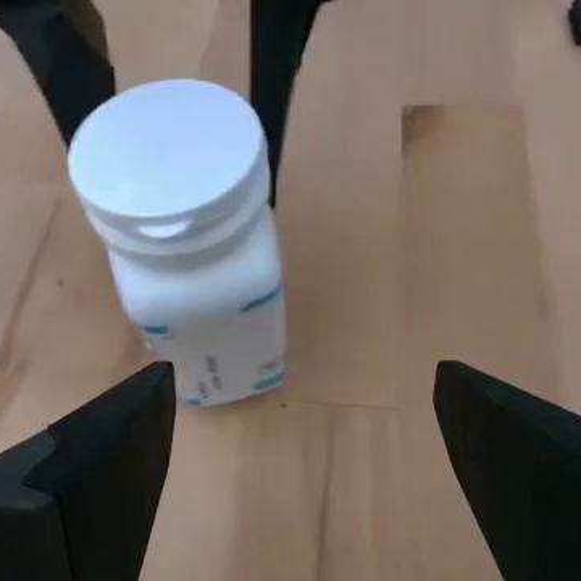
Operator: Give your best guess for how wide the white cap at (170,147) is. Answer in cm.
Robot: Approx. 3.6 cm
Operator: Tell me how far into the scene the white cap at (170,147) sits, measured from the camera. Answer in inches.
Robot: Approx. 3.9 in
